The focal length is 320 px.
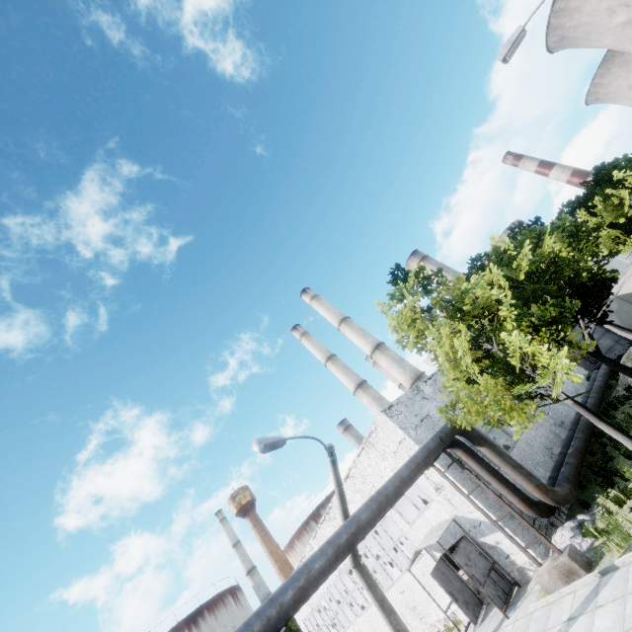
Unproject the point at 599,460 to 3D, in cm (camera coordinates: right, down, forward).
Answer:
(1215, 619, 1352)

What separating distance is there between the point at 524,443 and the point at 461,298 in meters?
10.4

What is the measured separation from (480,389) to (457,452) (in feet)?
13.3

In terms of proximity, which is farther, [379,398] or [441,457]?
[379,398]

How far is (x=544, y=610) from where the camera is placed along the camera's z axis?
31.8 ft

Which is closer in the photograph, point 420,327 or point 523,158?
point 420,327

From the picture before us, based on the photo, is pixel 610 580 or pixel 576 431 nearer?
pixel 610 580

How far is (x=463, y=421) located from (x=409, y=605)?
1358 cm

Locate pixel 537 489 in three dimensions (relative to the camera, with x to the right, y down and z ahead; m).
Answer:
(8.01, 6.26, 11.41)

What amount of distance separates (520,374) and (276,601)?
814cm

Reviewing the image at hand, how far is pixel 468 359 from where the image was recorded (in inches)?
408

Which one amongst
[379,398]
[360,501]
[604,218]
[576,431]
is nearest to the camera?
[576,431]

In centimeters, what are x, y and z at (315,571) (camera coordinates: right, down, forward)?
(-1, 617, 764)

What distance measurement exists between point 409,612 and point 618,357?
23464 mm

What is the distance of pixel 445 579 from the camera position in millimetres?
13969

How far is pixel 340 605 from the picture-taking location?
2234 cm

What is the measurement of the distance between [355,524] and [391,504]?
154cm

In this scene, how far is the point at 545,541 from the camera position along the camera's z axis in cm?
996

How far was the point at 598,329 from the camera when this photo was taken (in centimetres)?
2583

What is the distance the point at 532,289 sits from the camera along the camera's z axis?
36.0ft

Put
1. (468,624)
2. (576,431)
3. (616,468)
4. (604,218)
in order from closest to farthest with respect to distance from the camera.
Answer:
(616,468) → (468,624) → (576,431) → (604,218)

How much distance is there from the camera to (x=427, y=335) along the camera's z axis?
11656 millimetres

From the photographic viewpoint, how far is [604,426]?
8.97m
